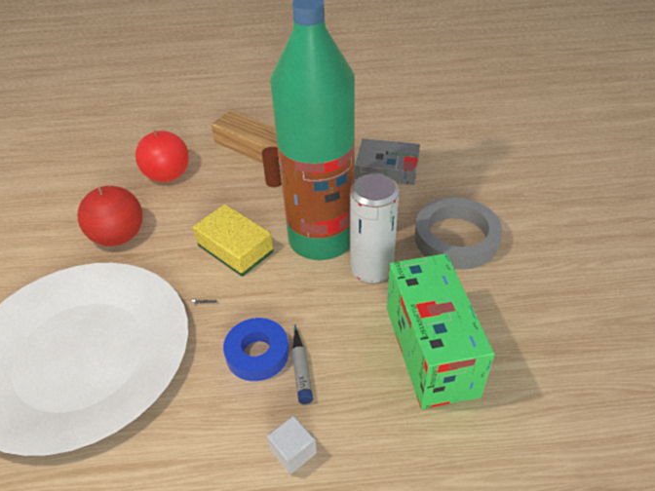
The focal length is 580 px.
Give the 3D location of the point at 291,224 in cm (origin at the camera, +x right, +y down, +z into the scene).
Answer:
(-4.4, -2.6, 71.5)

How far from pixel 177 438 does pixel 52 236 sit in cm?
36.8

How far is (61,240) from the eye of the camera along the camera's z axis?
0.78m

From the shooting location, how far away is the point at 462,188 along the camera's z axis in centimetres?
82.7

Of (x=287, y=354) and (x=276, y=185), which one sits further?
(x=276, y=185)

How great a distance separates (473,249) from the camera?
2.331 feet

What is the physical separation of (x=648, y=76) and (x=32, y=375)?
106.0 centimetres

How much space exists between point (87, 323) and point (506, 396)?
0.47 metres

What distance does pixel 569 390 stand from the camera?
1.973ft

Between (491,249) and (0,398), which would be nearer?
(0,398)

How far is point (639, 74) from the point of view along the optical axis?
3.362 ft

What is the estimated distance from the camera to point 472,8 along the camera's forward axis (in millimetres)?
1230

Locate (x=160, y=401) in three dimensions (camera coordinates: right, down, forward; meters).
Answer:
(-0.175, 0.164, 0.606)

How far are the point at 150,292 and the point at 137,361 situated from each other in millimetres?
91

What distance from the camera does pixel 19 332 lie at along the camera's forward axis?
66.5 centimetres

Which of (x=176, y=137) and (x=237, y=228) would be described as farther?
(x=176, y=137)

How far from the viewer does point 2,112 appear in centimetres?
100.5
